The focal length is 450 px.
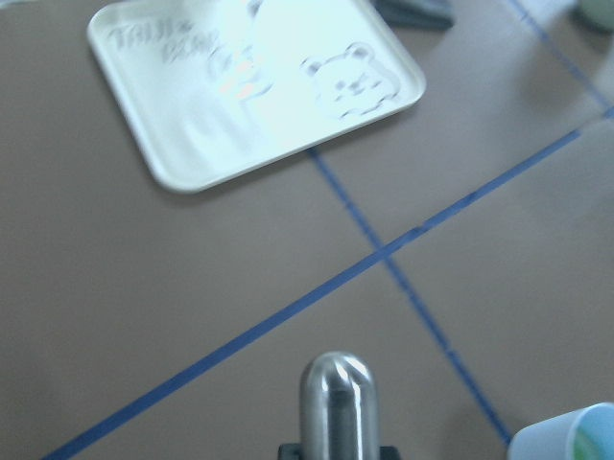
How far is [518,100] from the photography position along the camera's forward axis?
52.8 centimetres

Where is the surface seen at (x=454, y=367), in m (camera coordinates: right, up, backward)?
(0.124, -0.114, -0.378)

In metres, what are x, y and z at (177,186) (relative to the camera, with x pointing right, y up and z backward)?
(-0.112, 0.040, -0.388)

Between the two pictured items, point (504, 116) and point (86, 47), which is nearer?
point (86, 47)

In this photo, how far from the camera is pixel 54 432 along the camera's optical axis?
11.74 inches

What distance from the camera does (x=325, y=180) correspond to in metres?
0.42

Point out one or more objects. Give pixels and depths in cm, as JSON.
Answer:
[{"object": "rod", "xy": [338, 402], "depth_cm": 13.1}]

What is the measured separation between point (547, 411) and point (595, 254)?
7.06 inches

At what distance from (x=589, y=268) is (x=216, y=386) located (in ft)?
1.25

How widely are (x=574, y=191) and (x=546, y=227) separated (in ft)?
0.22

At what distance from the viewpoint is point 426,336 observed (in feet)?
1.26

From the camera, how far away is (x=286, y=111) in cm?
44.2

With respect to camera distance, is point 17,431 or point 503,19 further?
point 503,19

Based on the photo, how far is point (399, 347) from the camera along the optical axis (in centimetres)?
37.4

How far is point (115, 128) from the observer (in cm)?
39.7

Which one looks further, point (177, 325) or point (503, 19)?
point (503, 19)

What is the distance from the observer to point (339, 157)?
43.9 cm

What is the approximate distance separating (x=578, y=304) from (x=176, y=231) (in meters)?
0.38
